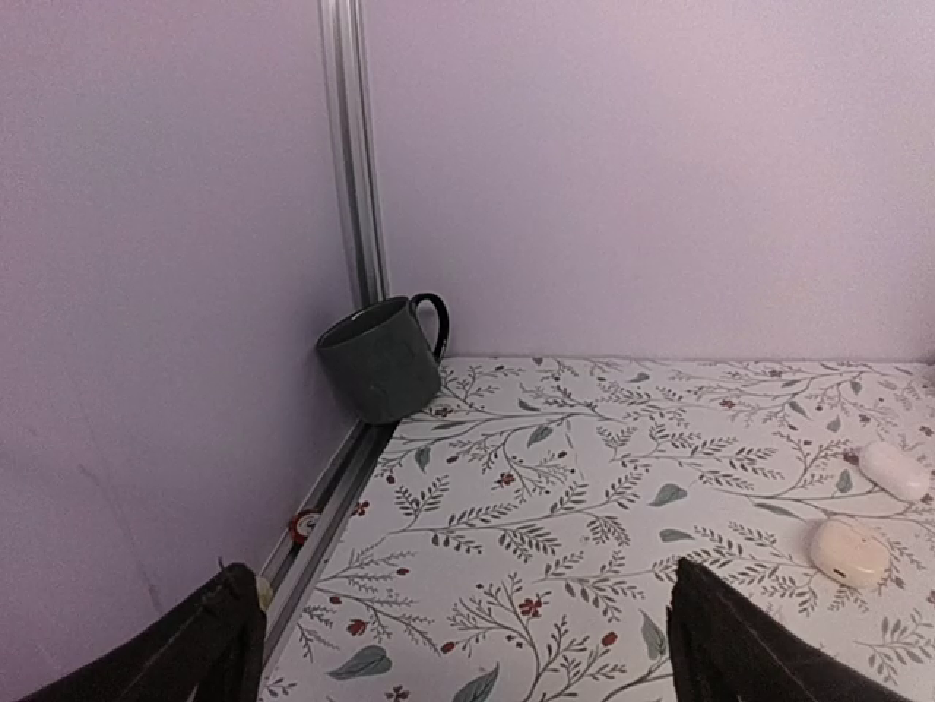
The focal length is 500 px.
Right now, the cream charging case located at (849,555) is 268 mm from the gripper tips.
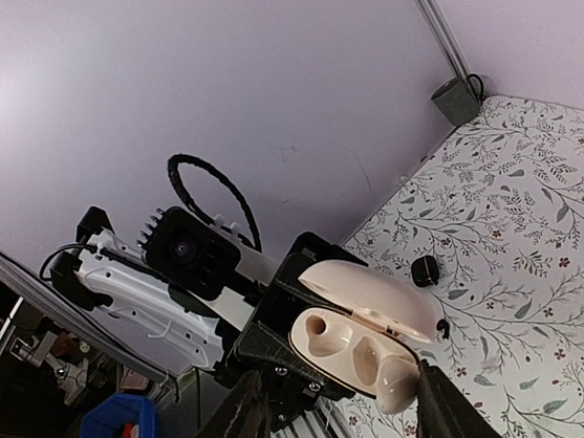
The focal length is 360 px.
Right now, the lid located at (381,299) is 29 mm from the gripper tips.
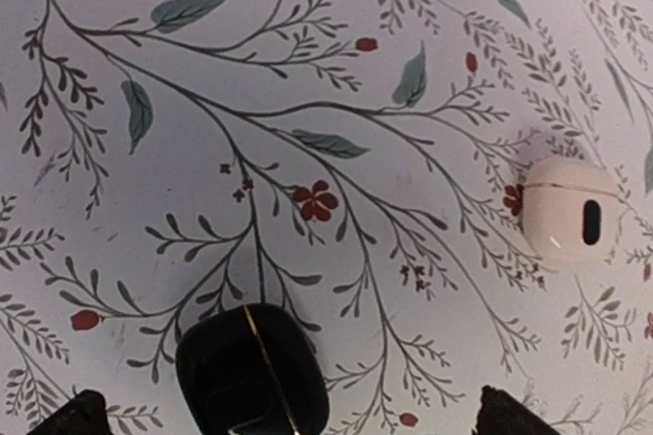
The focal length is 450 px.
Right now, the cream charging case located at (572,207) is 138 mm from the gripper tips.
